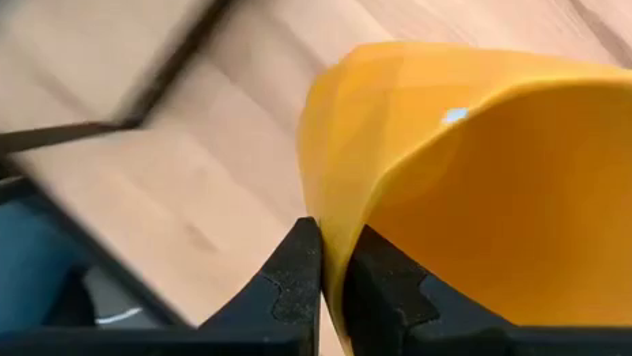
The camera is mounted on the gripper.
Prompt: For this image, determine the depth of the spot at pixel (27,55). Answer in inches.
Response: 11

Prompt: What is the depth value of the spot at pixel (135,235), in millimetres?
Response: 311

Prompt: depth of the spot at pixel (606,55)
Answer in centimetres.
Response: 27

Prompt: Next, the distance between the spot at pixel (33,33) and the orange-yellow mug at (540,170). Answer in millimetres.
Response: 312

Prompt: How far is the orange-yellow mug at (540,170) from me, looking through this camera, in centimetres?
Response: 14

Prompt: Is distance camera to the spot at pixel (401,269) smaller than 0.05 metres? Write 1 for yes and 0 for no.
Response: 0

